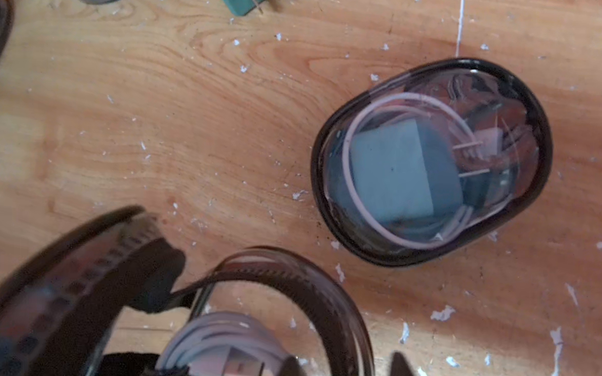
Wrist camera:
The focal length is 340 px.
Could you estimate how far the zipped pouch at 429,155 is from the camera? 14.5 cm
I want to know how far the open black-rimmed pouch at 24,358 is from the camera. 6.7 cm
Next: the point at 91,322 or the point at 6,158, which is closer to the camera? the point at 91,322
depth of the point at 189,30 22.8 cm
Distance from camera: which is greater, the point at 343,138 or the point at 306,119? the point at 306,119
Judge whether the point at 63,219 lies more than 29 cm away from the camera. no
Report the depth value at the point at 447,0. 18.7 cm
